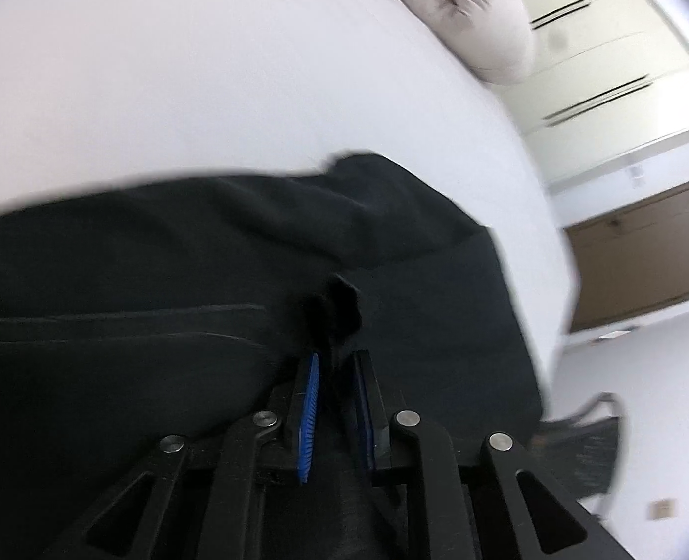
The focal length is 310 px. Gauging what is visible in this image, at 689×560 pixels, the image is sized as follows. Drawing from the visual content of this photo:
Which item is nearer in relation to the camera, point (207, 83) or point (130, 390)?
point (130, 390)

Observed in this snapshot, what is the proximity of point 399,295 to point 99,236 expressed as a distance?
0.454 feet

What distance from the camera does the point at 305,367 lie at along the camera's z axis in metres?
0.10

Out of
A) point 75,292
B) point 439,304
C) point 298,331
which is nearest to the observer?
point 75,292

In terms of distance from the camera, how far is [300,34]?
0.665ft

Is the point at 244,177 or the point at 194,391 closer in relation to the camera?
the point at 194,391

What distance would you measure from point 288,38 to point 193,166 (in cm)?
16.9

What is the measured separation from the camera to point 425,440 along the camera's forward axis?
6.8 centimetres

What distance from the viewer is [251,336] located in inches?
4.18

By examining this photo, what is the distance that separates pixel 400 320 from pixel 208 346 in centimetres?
9.4

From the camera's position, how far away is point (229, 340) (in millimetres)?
100

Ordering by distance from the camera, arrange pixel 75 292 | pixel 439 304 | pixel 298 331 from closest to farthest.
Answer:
1. pixel 75 292
2. pixel 298 331
3. pixel 439 304

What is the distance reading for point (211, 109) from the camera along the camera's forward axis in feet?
0.41

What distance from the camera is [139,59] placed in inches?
3.96

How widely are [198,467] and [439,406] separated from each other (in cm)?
12.6

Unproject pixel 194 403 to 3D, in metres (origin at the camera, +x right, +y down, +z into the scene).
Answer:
(-0.049, 0.040, 0.085)

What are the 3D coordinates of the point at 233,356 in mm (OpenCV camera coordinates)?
(-39, 27, 99)

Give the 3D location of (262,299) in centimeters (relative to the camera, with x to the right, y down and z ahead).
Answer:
(-3.1, 0.7, 11.4)

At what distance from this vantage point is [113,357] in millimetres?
72

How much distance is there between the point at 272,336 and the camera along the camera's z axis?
112 mm

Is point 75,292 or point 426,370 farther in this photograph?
point 426,370

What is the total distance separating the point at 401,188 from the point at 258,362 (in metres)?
0.14

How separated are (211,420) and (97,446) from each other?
0.04 meters
